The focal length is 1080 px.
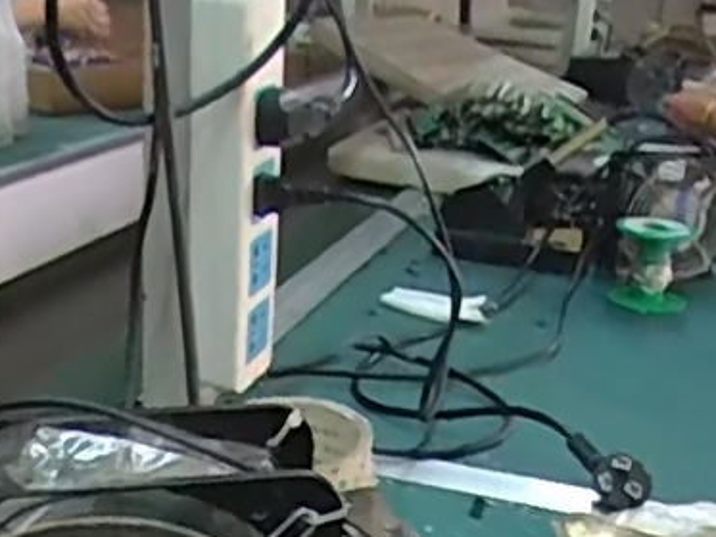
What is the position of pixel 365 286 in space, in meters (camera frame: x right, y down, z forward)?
(0.007, 0.016, 0.964)

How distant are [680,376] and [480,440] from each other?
0.24m

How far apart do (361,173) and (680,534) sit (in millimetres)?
914

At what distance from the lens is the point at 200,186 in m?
0.60

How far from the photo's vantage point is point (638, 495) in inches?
23.07

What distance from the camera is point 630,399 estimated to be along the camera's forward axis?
2.690 ft

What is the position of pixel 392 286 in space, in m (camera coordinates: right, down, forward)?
(0.031, 0.016, 0.968)

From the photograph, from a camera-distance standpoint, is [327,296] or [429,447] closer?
[429,447]

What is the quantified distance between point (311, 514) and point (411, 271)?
2.369ft

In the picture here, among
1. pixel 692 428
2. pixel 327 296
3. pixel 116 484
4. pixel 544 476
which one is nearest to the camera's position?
pixel 116 484

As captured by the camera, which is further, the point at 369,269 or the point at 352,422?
the point at 369,269

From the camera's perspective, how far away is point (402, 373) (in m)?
0.77

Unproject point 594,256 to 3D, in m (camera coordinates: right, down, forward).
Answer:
(0.232, -0.012, 1.060)

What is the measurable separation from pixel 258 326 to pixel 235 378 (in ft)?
0.11

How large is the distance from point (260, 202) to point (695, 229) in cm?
57.5

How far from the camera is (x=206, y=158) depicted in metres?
0.59

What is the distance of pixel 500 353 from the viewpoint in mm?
883

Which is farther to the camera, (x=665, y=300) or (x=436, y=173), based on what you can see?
(x=436, y=173)

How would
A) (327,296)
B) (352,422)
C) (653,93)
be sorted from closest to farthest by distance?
(352,422)
(327,296)
(653,93)

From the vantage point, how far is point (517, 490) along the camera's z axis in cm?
63.7

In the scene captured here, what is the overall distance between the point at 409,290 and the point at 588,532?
427 mm

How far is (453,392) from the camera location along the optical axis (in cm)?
74.0

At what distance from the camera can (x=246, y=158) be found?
59.0cm
